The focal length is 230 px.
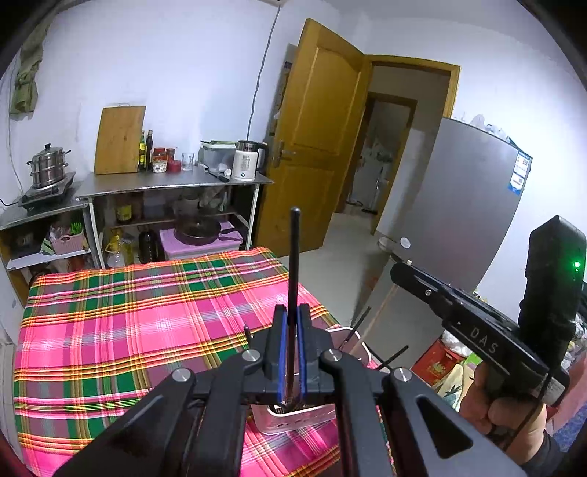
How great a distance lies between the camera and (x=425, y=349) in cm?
98.1

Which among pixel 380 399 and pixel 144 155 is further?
pixel 144 155

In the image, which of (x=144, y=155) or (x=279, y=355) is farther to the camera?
(x=144, y=155)

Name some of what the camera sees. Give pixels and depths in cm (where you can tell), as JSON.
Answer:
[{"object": "black chopstick", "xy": [295, 257]}, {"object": "white holder", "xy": [315, 411], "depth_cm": 22.9}]

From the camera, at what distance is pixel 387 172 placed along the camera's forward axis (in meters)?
3.585

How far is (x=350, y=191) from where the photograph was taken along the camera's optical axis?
3480mm

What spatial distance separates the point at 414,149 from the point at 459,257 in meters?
2.071

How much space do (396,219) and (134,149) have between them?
113.58 inches

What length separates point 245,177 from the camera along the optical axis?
125.8cm

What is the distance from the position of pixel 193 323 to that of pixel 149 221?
1177 millimetres

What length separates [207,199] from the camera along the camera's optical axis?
4.855ft

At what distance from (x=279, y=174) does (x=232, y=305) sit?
3.982ft

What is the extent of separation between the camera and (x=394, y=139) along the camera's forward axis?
9.551 ft

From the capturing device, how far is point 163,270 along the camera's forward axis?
1.668 feet

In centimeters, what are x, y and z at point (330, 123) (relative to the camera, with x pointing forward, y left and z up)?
(150.7, -30.6, 98.7)

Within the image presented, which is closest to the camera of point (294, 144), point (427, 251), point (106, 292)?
point (106, 292)

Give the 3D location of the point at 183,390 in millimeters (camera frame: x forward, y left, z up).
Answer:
(57, 34, -45)

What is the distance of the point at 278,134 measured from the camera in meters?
1.328
